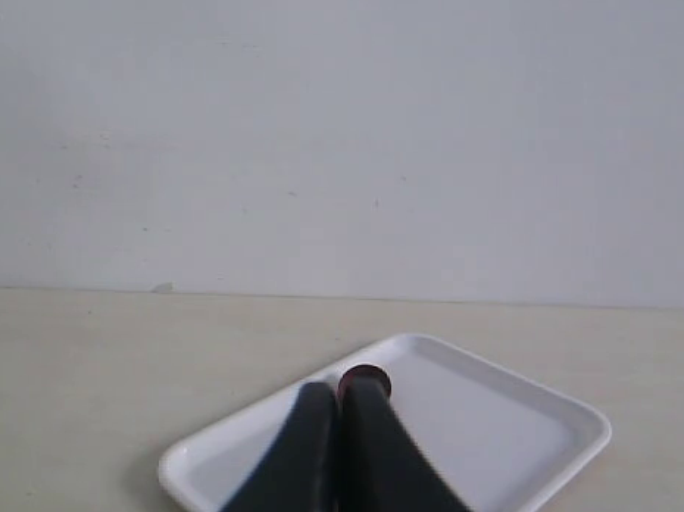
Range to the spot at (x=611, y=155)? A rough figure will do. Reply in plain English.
Seen from the camera, the spot at (x=611, y=155) lies at a depth of 63 centimeters.

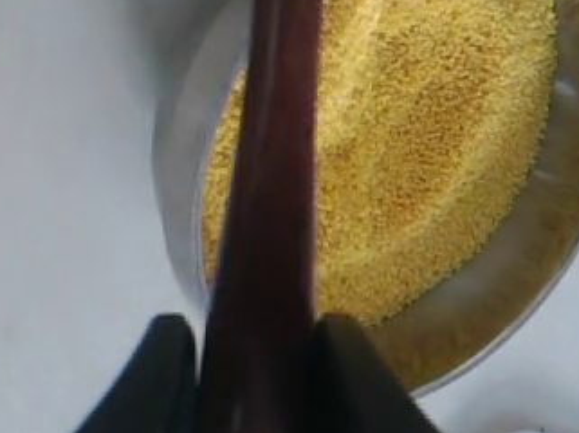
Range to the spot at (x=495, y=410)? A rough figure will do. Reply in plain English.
Seen from the camera, the spot at (x=495, y=410) lies at a depth of 40 centimeters.

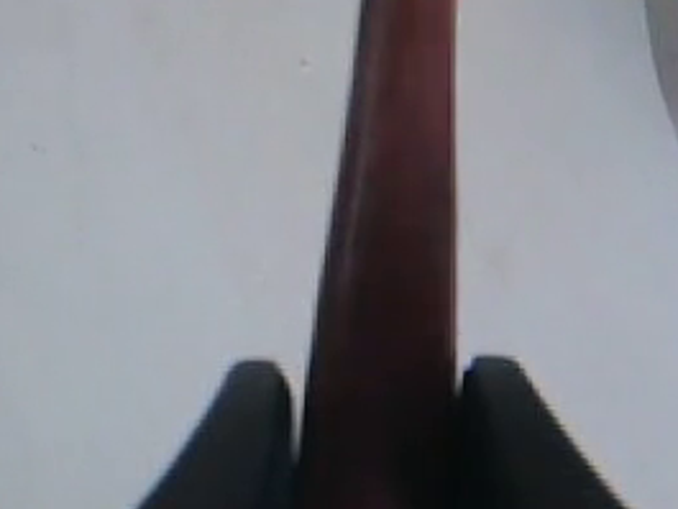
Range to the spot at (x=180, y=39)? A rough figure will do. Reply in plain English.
Seen from the camera, the spot at (x=180, y=39) lies at a depth of 28 centimeters.

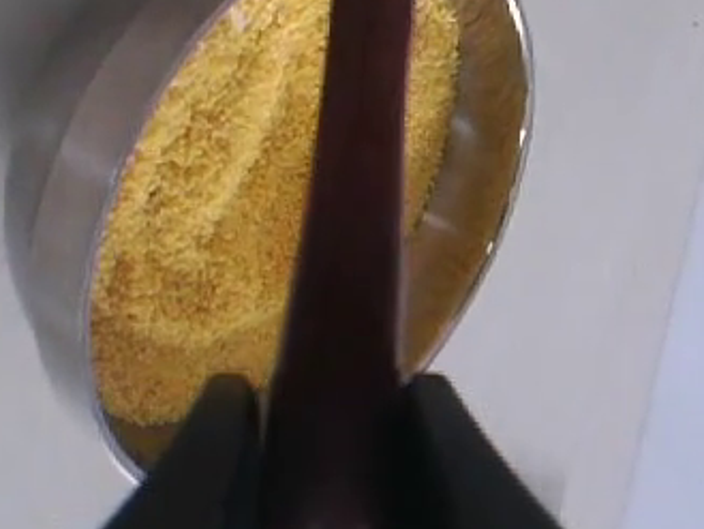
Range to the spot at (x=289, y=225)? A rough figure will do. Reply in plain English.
Seen from the camera, the spot at (x=289, y=225) lies at a depth of 26 centimeters.

